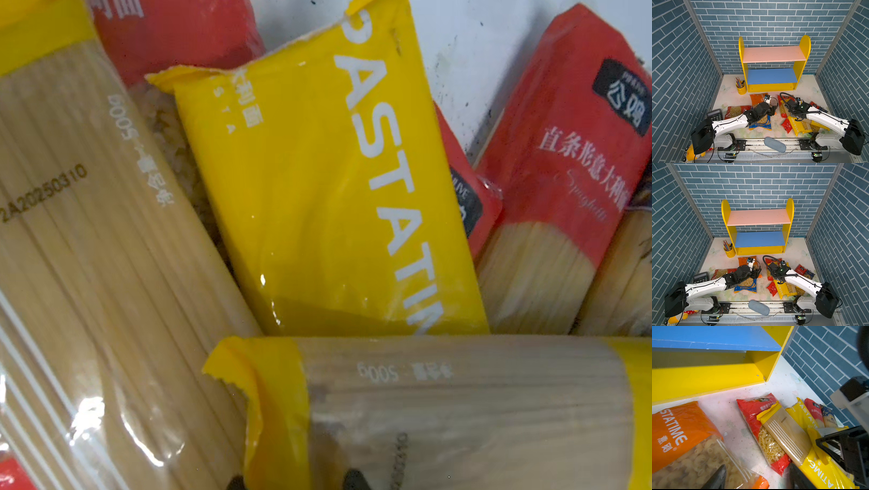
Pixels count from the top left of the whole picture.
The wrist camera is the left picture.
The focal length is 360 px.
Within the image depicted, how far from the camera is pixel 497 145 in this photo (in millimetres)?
205

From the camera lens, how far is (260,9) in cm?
19.1

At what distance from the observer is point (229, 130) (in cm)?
11.8

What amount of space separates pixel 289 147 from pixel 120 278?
0.211 ft

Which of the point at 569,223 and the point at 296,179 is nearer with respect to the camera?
the point at 296,179

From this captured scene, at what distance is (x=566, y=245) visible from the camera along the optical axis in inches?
7.36

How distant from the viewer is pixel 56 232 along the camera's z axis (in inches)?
3.69

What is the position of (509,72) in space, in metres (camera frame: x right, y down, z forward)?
(0.101, -0.089, 0.225)

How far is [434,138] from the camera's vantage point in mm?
136

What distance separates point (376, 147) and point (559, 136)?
0.380 feet

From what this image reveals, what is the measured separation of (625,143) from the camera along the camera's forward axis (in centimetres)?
20.2

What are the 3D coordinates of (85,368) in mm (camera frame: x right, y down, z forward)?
(-66, 32, 90)

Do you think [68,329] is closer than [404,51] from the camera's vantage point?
Yes

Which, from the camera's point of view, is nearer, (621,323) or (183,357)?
(183,357)

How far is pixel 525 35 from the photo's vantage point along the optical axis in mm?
229

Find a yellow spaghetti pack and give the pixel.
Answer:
[491, 437]

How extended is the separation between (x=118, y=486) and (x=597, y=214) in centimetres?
22.8

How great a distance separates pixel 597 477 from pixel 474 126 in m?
0.166
